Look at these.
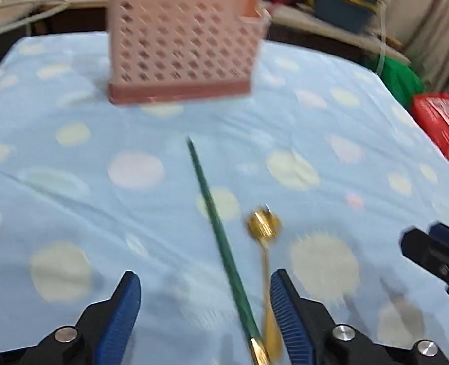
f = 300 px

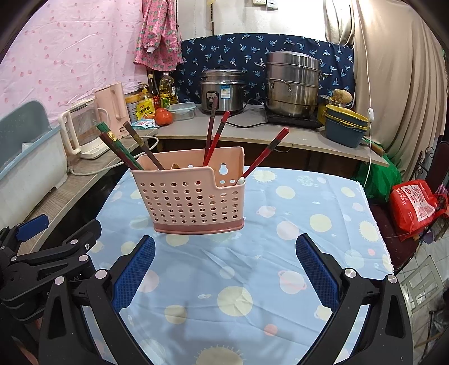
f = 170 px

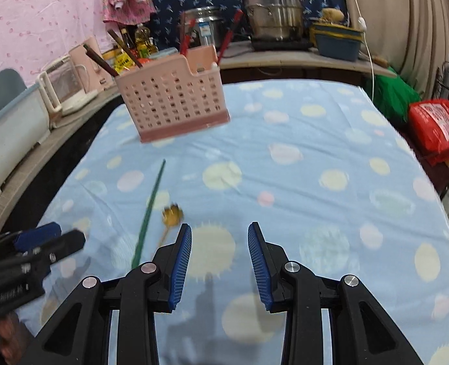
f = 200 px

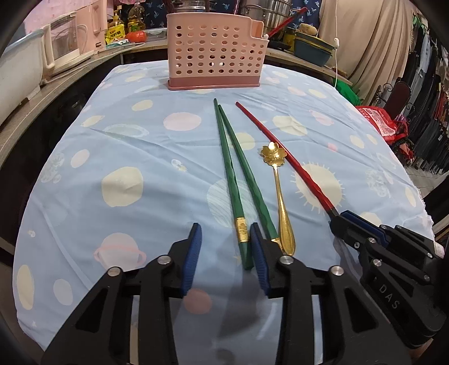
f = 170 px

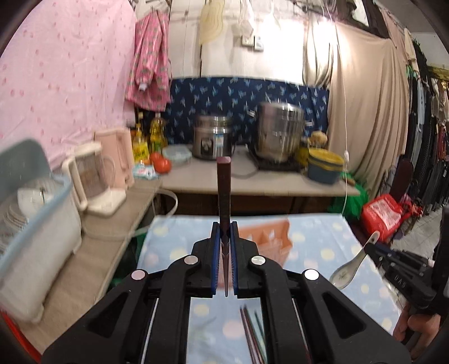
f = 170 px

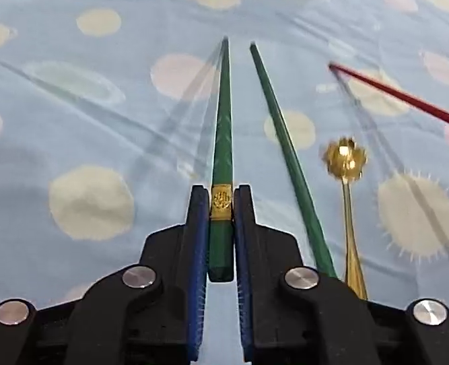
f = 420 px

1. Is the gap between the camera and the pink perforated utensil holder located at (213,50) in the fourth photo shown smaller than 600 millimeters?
Yep.
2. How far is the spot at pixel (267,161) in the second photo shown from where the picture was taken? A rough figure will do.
763 millimeters.
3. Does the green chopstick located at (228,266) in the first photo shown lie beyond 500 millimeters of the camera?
Nope.
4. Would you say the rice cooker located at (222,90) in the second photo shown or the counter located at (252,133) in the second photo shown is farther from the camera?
The rice cooker.
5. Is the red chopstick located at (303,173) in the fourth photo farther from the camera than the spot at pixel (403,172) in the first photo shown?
Nope.
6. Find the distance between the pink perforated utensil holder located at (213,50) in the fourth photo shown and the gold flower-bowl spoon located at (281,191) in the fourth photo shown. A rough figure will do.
255 millimeters.
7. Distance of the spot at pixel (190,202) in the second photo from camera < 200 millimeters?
Nope.
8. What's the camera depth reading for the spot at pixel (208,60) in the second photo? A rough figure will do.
926 millimeters.
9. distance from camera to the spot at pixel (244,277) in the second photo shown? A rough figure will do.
252 millimeters.
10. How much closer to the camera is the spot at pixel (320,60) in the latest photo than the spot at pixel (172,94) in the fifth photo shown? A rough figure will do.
759 millimeters.
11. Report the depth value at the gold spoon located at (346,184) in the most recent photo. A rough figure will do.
253 millimeters.
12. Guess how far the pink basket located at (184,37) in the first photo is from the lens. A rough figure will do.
295 millimeters.
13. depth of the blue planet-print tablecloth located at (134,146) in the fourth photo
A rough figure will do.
172 millimeters.
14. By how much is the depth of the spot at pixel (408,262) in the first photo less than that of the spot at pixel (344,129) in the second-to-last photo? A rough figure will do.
762 millimeters.
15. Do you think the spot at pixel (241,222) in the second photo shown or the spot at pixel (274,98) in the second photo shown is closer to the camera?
The spot at pixel (241,222) in the second photo shown.
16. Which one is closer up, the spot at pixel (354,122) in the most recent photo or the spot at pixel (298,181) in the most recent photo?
The spot at pixel (298,181) in the most recent photo.
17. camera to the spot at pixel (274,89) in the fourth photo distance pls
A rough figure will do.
313 millimeters.
